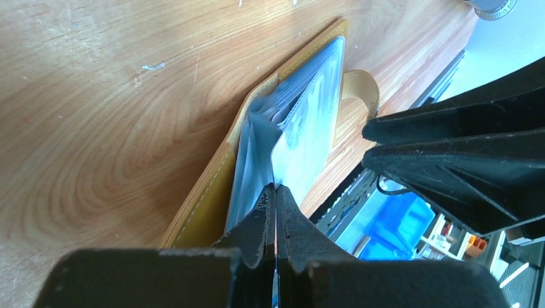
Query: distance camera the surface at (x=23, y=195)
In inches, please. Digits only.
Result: 3.1
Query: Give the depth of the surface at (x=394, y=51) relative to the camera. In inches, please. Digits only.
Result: 10.4
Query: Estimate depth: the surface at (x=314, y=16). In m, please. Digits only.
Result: 0.143
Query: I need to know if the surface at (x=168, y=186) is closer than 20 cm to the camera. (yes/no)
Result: yes
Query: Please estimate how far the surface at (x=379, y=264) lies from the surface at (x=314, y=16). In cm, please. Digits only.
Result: 13.4
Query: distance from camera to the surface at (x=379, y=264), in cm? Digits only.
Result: 3.2
